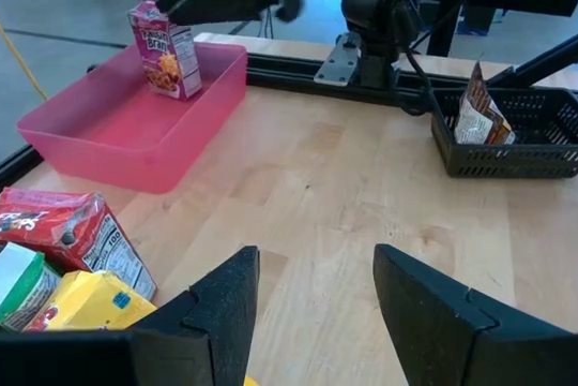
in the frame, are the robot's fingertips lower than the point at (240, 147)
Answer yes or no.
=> Yes.
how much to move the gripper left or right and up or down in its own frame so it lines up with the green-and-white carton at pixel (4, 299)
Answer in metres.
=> left: 0.139 and down: 0.044
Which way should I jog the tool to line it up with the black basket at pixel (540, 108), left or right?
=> right
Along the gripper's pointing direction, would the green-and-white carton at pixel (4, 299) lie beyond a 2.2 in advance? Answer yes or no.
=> No.
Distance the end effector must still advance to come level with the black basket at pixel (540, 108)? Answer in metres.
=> 0.322
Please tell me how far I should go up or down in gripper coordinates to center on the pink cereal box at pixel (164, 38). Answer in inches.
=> up: 3.8
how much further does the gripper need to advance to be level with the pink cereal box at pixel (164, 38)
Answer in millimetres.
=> 401
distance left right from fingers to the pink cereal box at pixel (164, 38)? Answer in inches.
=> left: 6.6
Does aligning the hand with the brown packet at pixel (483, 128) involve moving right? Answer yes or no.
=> Yes.
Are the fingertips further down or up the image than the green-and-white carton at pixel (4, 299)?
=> Up.
